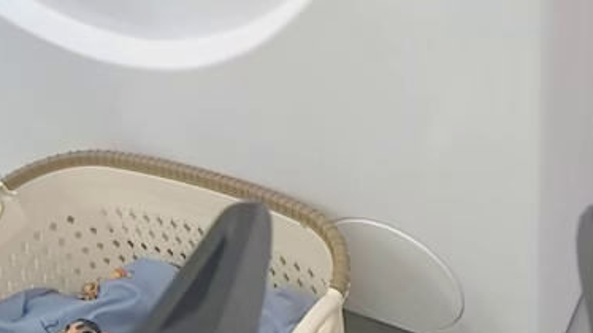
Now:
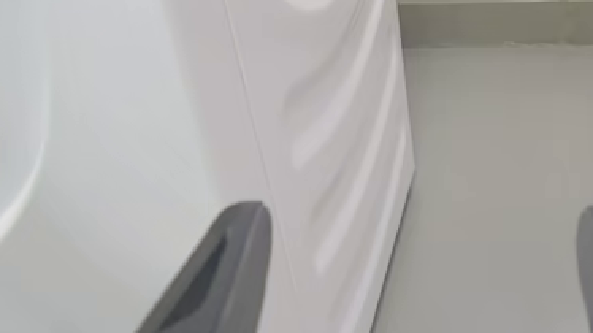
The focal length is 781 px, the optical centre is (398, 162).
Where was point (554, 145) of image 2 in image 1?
out of view
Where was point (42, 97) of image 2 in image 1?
out of view
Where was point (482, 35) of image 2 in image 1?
out of view
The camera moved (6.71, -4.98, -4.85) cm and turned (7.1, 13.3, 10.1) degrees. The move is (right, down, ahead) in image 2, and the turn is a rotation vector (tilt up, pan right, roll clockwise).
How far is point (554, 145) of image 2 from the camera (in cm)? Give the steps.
In image 1: out of view, so can't triangulate
Depth by eye ≈ 97.7 cm
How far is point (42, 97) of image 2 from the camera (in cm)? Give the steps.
In image 1: out of view, so can't triangulate
Depth by eye ≈ 39.9 cm
